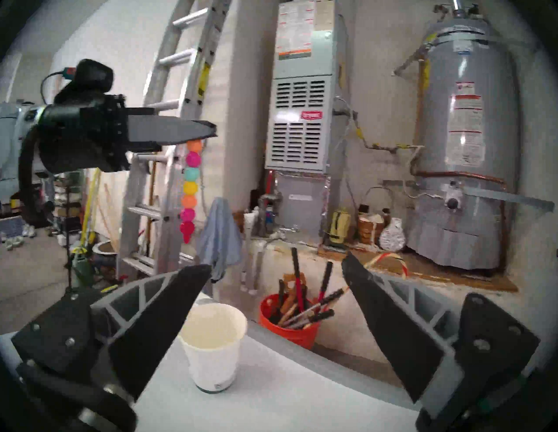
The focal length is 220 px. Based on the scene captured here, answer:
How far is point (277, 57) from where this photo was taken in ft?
3.666

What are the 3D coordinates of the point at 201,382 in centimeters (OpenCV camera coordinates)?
(-9.0, 19.5, 22.1)

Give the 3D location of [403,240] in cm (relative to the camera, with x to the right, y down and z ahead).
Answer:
(79.4, 15.7, 130.8)

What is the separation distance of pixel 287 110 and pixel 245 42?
2.149 ft

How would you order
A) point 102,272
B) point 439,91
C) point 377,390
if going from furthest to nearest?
1. point 102,272
2. point 439,91
3. point 377,390

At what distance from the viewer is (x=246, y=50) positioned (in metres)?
1.308

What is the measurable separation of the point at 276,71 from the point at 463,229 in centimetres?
131.8

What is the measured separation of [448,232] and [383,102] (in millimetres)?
1165

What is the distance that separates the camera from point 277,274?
1302 millimetres

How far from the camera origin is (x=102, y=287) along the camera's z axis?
1564 mm

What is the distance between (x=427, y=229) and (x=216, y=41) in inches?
62.64

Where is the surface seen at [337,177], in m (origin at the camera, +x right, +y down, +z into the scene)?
(0.442, -0.292, 1.594)

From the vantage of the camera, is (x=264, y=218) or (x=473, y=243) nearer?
(x=473, y=243)

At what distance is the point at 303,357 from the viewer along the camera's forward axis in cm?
29.8

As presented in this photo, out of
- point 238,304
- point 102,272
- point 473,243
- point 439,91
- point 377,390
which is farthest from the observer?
point 102,272

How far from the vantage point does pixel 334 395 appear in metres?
0.242

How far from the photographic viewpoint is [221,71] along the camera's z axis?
4.037 ft

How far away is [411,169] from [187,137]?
1404 millimetres

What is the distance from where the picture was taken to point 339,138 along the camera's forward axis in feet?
4.463

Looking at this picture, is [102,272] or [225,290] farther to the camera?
[102,272]

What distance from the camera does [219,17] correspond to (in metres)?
1.043

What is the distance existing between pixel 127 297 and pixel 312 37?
1401 millimetres

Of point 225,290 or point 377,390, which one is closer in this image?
point 377,390
